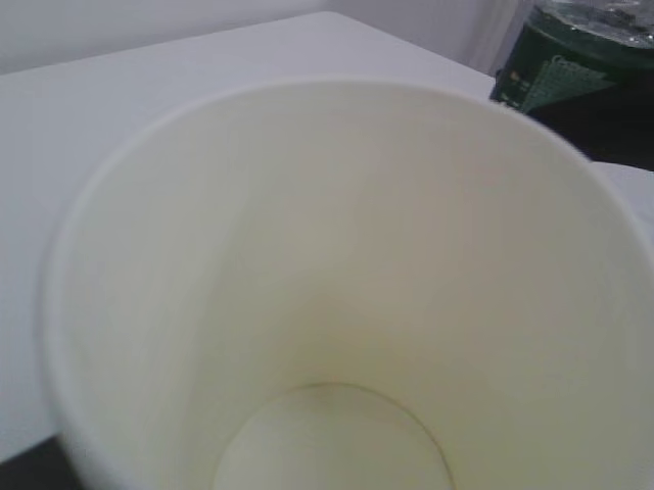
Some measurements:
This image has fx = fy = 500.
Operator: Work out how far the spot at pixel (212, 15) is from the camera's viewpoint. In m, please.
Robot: 0.585 m.
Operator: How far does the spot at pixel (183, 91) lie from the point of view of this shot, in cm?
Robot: 45.3 cm.
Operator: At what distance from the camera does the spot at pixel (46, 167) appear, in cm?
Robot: 32.7 cm.
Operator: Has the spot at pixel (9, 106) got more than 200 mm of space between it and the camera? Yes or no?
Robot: Yes.
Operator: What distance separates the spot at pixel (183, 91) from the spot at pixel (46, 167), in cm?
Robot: 16.0 cm.
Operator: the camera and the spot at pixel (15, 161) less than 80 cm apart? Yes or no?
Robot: Yes.
